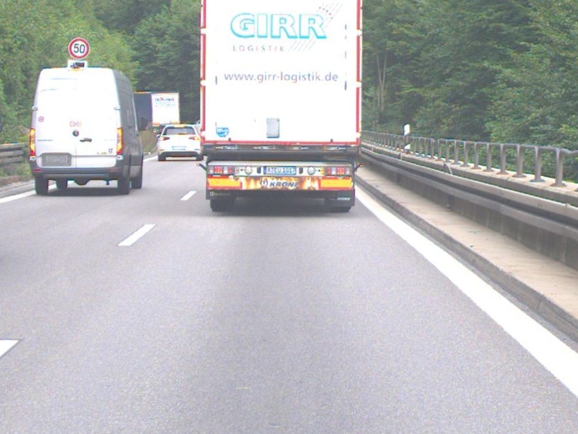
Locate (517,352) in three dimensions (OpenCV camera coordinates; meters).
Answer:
(1.52, 0.89, 15.28)

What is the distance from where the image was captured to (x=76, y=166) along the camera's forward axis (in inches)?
1810

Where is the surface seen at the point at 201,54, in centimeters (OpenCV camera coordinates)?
(-136, -249, 3537)

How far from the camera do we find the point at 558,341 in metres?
15.9

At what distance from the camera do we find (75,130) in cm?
4596

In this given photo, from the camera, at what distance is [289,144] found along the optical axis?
3542cm

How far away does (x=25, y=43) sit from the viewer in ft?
211

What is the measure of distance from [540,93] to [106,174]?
30877 mm

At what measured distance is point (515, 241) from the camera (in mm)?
26678

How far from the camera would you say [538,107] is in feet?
245

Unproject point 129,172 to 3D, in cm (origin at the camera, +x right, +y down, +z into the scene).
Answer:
(-317, -87, 4571)

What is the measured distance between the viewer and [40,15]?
2838 inches

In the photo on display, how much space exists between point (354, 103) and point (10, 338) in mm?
19835

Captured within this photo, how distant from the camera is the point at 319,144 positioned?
3543 centimetres
